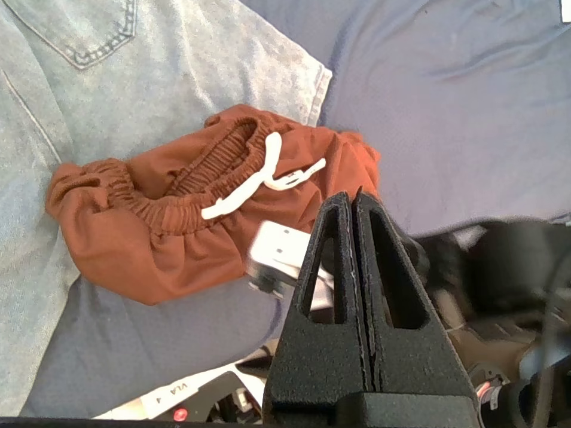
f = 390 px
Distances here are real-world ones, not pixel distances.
How far do you reckon the point at x=277, y=130 is from the point at x=355, y=45? Answer: About 25.2cm
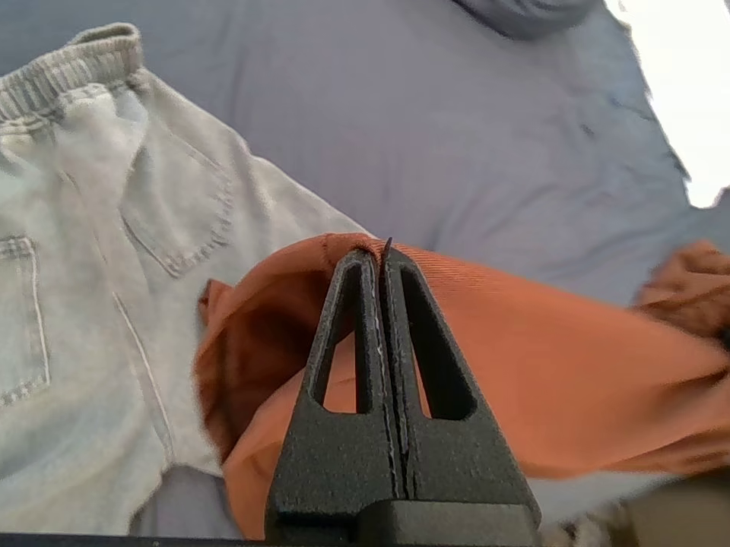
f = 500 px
How far do you reckon the point at x=198, y=273 is from the point at x=356, y=188? Answer: About 25.4cm
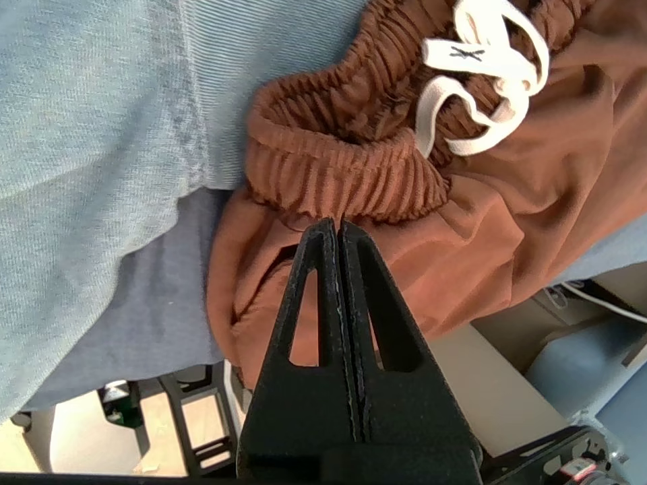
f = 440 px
How far do you reckon the point at x=15, y=211 is from the point at x=513, y=46? Answer: About 21.0cm
